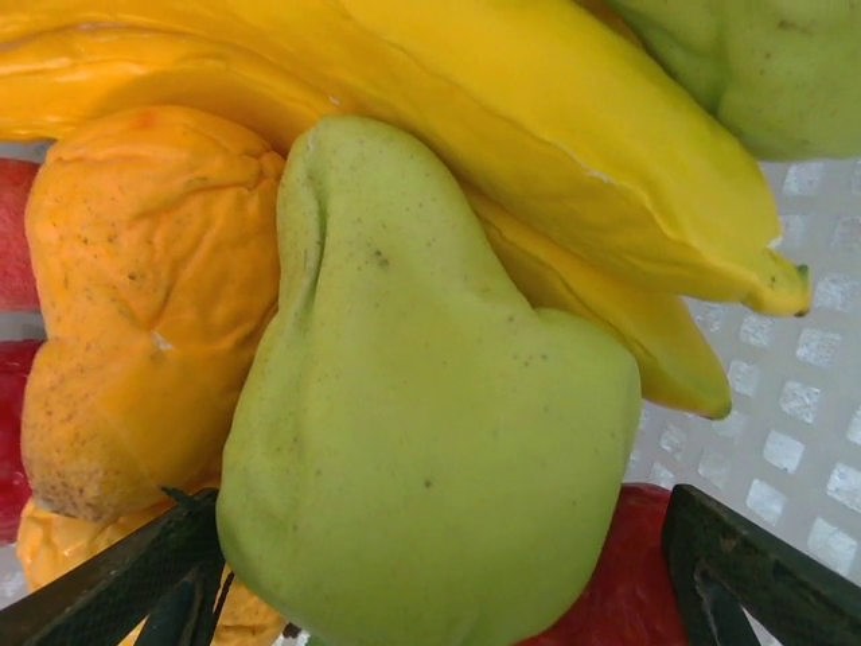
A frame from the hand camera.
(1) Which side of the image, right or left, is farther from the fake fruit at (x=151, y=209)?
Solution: Right.
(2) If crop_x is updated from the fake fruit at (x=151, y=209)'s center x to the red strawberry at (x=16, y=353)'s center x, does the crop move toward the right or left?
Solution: Left.
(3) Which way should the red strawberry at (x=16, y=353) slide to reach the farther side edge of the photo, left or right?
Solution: Right.
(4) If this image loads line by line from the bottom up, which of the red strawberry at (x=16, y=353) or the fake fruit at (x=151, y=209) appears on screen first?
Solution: The red strawberry.
